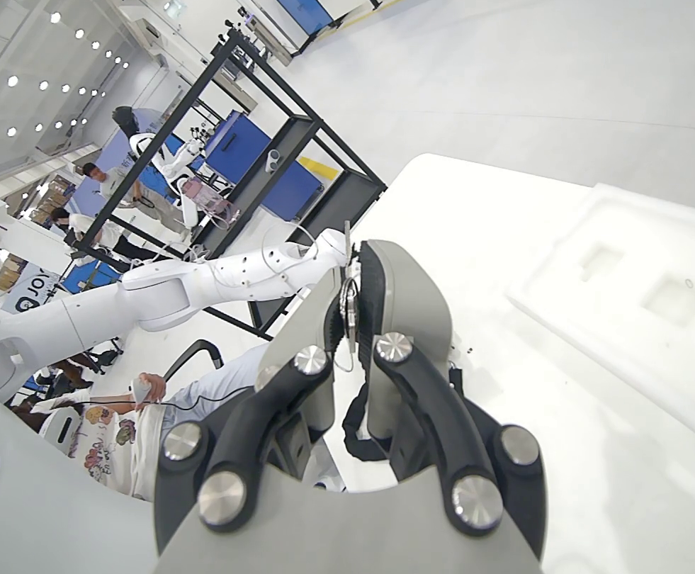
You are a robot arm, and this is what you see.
Camera-to-surface at <662, 18> range?
a) 1.18 metres
b) 2.53 metres
a

Camera-to-surface at <397, 213> range?
a) 2.53 metres
b) 1.16 metres
c) 0.79 metres
d) 1.72 metres
c

Camera-to-surface at <356, 6> range?
a) 9.24 metres
b) 4.28 metres
b

Camera-to-surface at <95, 49> range?
a) 5.32 metres
b) 2.46 metres
a

Camera-to-surface at <223, 314> range?
a) 0.63 metres
b) 1.28 metres
b

Camera-to-surface at <290, 58> range?
a) 11.87 metres
b) 5.61 metres
c) 1.25 metres
d) 2.65 metres
b

How far from the camera would you say the surface at <27, 492> is?
a) 0.51 metres
b) 0.35 metres
b

